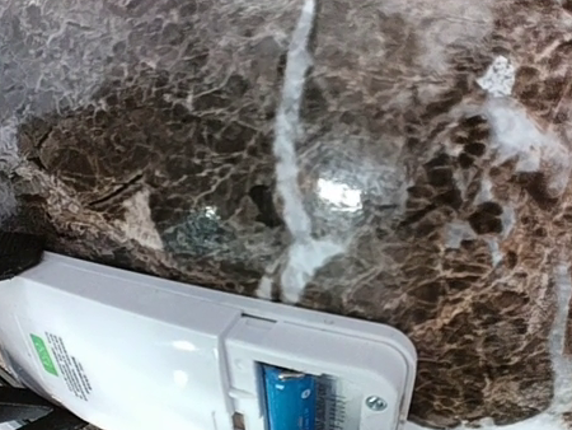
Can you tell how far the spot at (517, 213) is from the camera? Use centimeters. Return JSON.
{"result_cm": 6.3}
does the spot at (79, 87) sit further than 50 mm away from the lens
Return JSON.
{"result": true}
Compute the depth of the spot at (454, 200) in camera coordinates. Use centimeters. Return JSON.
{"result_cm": 6.7}
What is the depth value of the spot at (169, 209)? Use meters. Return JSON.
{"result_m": 0.091}
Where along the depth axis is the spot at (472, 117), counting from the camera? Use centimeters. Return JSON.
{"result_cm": 6.1}
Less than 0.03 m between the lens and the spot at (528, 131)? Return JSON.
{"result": false}
